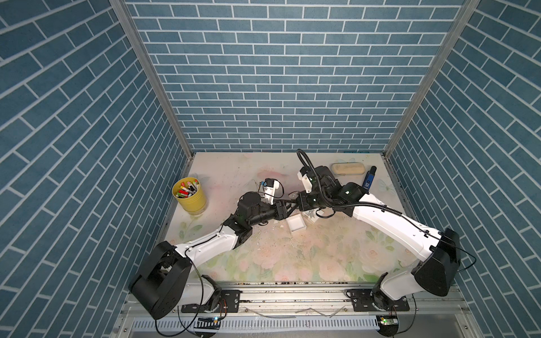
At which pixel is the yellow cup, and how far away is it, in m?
(196, 204), 0.895 m
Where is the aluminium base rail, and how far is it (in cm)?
(265, 303), 75.5 cm
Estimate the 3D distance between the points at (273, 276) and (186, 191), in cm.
52.0
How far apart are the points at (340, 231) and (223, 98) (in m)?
0.830
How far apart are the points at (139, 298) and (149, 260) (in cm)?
7.3
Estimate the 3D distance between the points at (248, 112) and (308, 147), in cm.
41.3
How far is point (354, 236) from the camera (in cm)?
92.1
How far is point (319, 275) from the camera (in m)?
0.813
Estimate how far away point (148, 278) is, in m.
0.433
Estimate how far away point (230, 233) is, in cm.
59.7
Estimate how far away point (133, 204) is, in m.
0.791
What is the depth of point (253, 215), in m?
0.659
